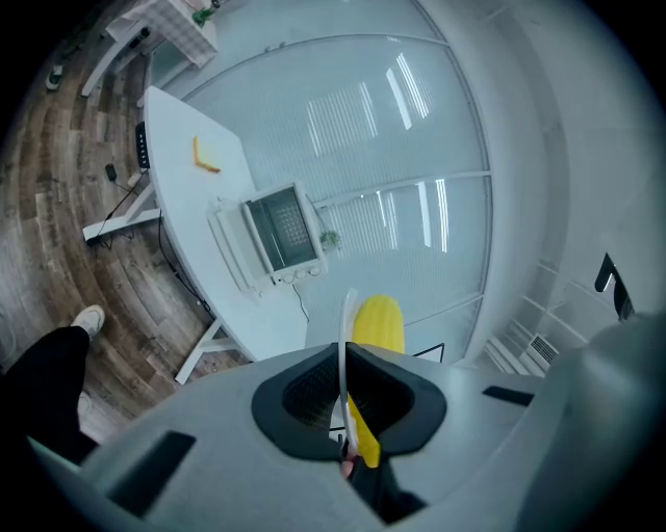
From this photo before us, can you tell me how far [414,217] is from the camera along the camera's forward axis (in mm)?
928

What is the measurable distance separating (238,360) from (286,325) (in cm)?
90.8

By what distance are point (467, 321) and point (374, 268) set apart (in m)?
1.364

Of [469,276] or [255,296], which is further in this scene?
[469,276]

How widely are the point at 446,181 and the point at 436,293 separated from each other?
864mm

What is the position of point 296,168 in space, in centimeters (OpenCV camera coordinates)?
(-22.4, -53.3, 77.2)

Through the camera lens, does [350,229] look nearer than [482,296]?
Yes

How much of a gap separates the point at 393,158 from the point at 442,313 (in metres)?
1.341

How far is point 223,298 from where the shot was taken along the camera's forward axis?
1.248 feet

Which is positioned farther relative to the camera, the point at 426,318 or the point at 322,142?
the point at 426,318

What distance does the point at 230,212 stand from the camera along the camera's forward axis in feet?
1.667

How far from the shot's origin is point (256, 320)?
503 millimetres

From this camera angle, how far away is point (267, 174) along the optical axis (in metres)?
0.765

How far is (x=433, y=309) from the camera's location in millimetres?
1232

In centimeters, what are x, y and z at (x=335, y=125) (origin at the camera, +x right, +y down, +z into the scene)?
(-0.6, -77.3, 69.5)

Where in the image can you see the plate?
[344, 339]

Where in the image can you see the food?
(377, 323)

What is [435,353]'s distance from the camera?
1.054 meters

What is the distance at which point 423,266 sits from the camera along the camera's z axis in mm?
1063
